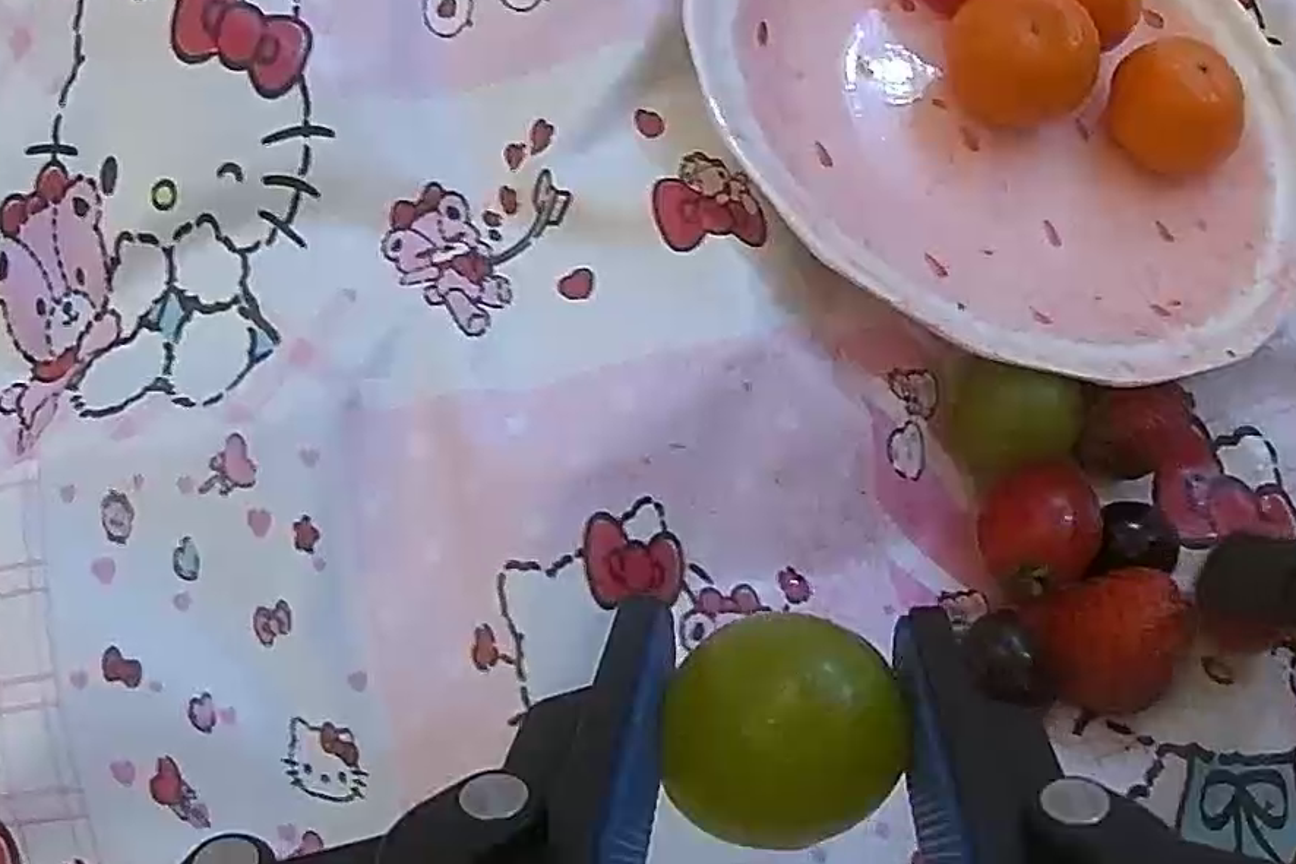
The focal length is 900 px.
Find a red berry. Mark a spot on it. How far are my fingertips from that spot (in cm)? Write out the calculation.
Where the fingertips would meet: pixel (777, 636), depth ~ 13.1 cm
Red berry: pixel (1037, 522), depth ~ 19.7 cm
Ahead = object depth - fingertip depth = 19.7 - 13.1 = 6.6 cm
Right of the fingertips ~ 5.9 cm
Down from the fingertips ~ -0.7 cm
Total distance = sqrt(ahead**2 + right**2 + down**2) = sqrt(6.6**2 + 5.9**2 + (-0.7)**2) = 8.9 cm
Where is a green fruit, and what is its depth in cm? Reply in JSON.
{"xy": [786, 733], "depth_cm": 10.0}
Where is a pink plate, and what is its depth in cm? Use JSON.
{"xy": [1030, 244], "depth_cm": 24.2}
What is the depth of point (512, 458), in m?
0.179
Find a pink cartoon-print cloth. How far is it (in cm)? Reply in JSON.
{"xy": [274, 291], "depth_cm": 18.8}
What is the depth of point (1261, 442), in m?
0.234
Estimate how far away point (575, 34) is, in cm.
22.1
